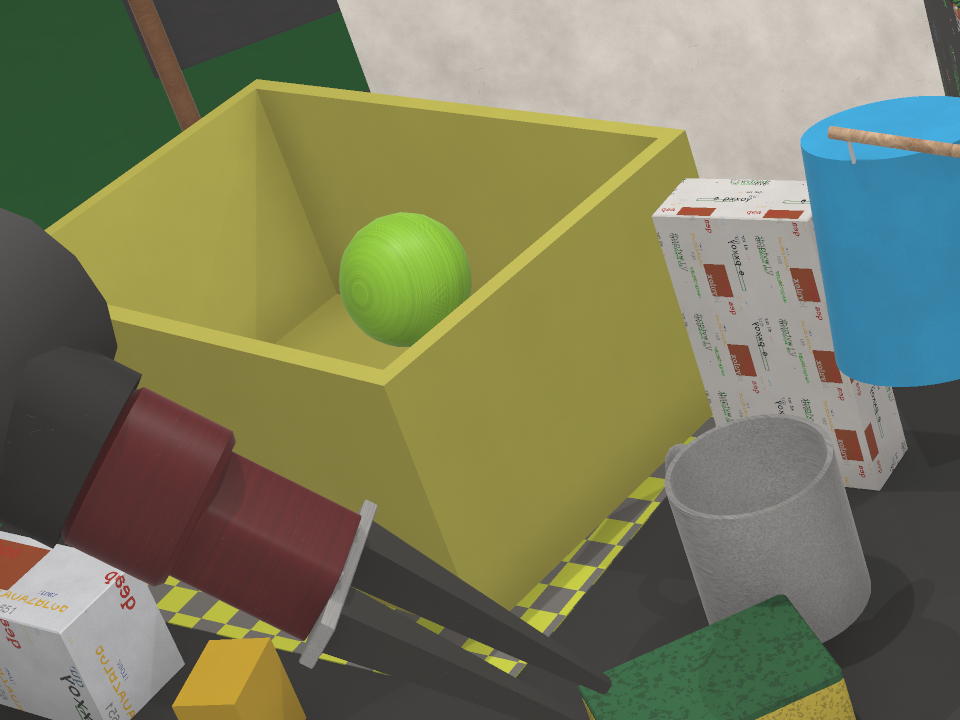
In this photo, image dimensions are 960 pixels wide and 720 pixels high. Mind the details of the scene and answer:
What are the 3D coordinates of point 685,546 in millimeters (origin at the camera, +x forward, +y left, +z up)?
(1194, -105, -95)

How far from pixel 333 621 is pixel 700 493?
38.6 centimetres

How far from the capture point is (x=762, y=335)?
1.259 m

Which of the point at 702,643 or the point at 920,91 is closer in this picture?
the point at 702,643

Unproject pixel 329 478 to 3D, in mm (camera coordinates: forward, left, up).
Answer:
(1290, 83, -65)

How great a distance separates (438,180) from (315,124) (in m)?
0.109

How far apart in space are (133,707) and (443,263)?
1.033ft

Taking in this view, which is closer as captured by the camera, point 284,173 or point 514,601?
point 514,601

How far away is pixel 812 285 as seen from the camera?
3.999ft

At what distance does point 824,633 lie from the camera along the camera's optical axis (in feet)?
3.898

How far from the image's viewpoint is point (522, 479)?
50.47 inches

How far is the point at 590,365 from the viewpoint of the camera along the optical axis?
1.307 meters

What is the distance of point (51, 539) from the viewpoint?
89.3 centimetres

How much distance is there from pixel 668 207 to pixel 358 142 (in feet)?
1.127

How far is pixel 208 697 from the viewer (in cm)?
121.3

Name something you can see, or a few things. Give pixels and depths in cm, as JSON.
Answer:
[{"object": "block", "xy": [238, 684], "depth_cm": 121.4}, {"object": "box", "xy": [770, 318], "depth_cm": 124.9}]

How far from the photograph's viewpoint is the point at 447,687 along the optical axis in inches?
35.69

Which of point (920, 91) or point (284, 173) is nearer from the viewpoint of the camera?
point (284, 173)
